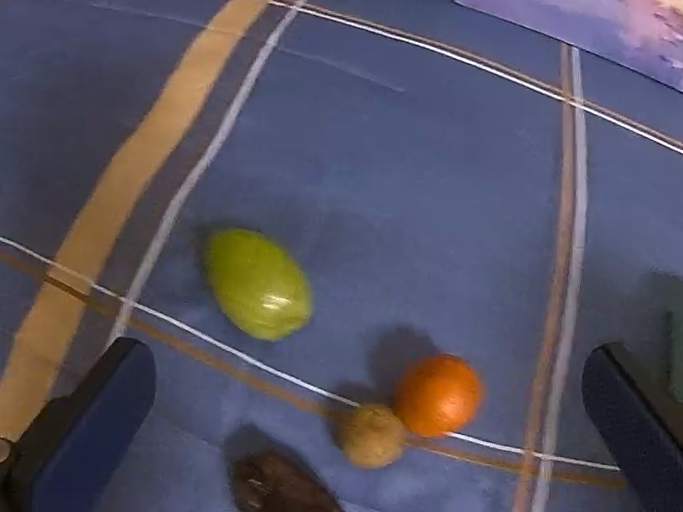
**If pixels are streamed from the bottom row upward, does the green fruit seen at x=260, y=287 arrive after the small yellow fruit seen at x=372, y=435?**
Yes.

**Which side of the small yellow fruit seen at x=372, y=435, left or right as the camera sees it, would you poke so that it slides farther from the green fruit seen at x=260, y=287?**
Left.

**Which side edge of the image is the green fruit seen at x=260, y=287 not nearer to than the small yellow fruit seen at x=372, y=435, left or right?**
Right.

